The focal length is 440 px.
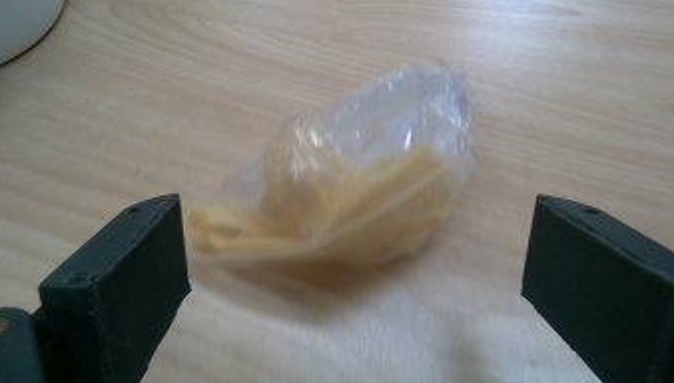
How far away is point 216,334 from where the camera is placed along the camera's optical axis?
0.423 feet

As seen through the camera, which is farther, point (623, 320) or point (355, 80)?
point (355, 80)

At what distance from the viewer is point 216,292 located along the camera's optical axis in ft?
0.447

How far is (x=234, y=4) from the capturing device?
0.218 metres

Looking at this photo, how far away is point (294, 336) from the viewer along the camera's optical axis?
12.9cm

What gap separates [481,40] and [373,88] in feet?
0.219

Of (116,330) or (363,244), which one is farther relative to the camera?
(363,244)

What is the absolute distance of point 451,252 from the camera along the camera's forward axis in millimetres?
143

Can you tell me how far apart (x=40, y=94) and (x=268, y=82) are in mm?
103

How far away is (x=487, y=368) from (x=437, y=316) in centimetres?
1.9

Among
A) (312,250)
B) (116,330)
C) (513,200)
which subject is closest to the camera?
(116,330)

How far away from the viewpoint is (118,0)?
22.4cm

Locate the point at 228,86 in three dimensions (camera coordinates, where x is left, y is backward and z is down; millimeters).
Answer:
(47, -186, -45)

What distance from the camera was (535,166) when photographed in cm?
16.0

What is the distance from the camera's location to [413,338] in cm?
12.8

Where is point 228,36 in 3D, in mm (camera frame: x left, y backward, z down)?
(52, -205, -74)

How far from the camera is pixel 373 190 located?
0.126 m

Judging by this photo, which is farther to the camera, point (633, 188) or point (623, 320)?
point (633, 188)

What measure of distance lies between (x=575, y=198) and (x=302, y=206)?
0.314ft

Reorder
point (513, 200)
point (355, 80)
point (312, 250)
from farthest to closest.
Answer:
point (355, 80)
point (513, 200)
point (312, 250)

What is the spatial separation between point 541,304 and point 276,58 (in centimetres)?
15.1

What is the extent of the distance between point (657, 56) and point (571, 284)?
162 mm

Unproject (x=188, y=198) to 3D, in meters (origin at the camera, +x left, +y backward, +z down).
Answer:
(0.054, -0.156, 0.003)
